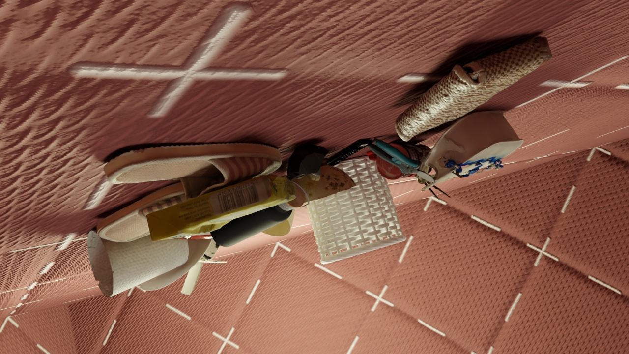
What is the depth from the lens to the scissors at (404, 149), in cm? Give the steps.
Edge pixels: (377, 167), (430, 148)
True size across the view ≈ 10.2 cm
Apparent size = sqrt((430 - 377)^2 + (167 - 148)^2) = 56 px
Focal length ≈ 450 px
Depth = focal length * true size / apparent size = 450 * 10.2 / 56 = 82.0 cm
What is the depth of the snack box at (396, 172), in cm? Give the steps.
Edge pixels: (374, 156), (425, 156)
True size across the view ≈ 10.3 cm
Apparent size = 425 - 374 = 51 px
Depth = focal length * true size / apparent size = 450 * 10.3 / 51 = 90.9 cm
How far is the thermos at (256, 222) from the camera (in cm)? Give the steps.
Edge pixels: (213, 239), (289, 208)
True size across the view ≈ 13.7 cm
Apparent size = sqrt((289 - 213)^2 + (239 - 208)^2) = 82 px
Depth = focal length * true size / apparent size = 450 * 13.7 / 82 = 75.2 cm
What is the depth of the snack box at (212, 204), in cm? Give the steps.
Edge pixels: (149, 232), (293, 185)
True size across the view ≈ 21.1 cm
Apparent size = sqrt((293 - 149)^2 + (232 - 185)^2) = 151 px
Depth = focal length * true size / apparent size = 450 * 21.1 / 151 = 62.9 cm
